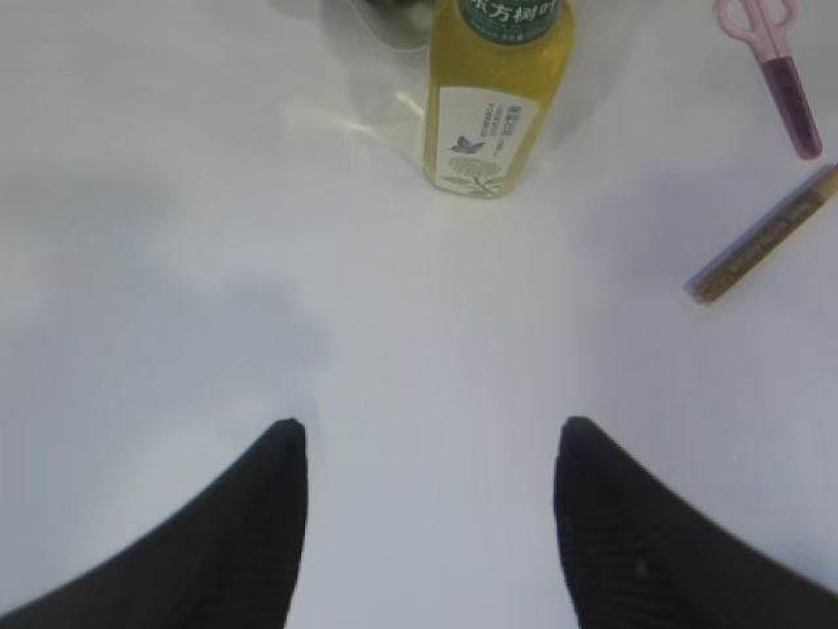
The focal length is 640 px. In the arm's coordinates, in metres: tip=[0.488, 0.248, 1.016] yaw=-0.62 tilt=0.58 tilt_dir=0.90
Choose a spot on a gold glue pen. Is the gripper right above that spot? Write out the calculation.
Gold glue pen: pixel (767, 236)
Where the gripper would land: (410, 444)
Gap right in the image ≈ 0.207 m
Gap up in the image ≈ 0.120 m
Image right, in the arm's axes = (cos(yaw), sin(yaw)) = (cos(-0.62), sin(-0.62)) = (0.814, -0.581)
Image up, in the arm's axes = (-sin(yaw), cos(yaw)) = (0.581, 0.814)
Move = gap right · image right + gap up · image up = 0.207 · (0.814, -0.581) + 0.120 · (0.581, 0.814) = (0.238, -0.023) m
Target = tip + move = (0.488, 0.248) + (0.238, -0.023) = (0.726, 0.225) m
Length of the move = √(0.238² + (-0.023)²) = 0.239 m
Lined up (within 0.02 m)? 0.239 ≥ 0.02, so no
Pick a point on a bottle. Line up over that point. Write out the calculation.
Bottle: pixel (498, 97)
Where the gripper would land: (410, 444)
Gap right in the image ≈ 0.034 m
Gap up in the image ≈ 0.142 m
Image right, in the arm's axes = (cos(yaw), sin(yaw)) = (cos(-0.62), sin(-0.62)) = (0.814, -0.581)
Image up, in the arm's axes = (-sin(yaw), cos(yaw)) = (0.581, 0.814)
Move = gap right · image right + gap up · image up = 0.034 · (0.814, -0.581) + 0.142 · (0.581, 0.814) = (0.110, 0.096) m
Target = tip + move = (0.488, 0.248) + (0.110, 0.096) = (0.598, 0.344) m
Length of the move = √(0.110² + 0.096²) = 0.146 m
Already lined up (within 0.02 m)? 0.146 ≥ 0.02, so no
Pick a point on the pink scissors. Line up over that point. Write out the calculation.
Pink scissors: pixel (778, 64)
Where the gripper would land: (410, 444)
Gap right in the image ≈ 0.227 m
Gap up in the image ≈ 0.232 m
Image right, in the arm's axes = (cos(yaw), sin(yaw)) = (cos(-0.62), sin(-0.62)) = (0.814, -0.581)
Image up, in the arm's axes = (-sin(yaw), cos(yaw)) = (0.581, 0.814)
Move = gap right · image right + gap up · image up = 0.227 · (0.814, -0.581) + 0.232 · (0.581, 0.814) = (0.320, 0.057) m
Target = tip + move = (0.488, 0.248) + (0.320, 0.057) = (0.808, 0.305) m
Length of the move = √(0.320² + 0.057²) = 0.325 m
Already lined up (within 0.02 m)? 0.325 ≥ 0.02, so no
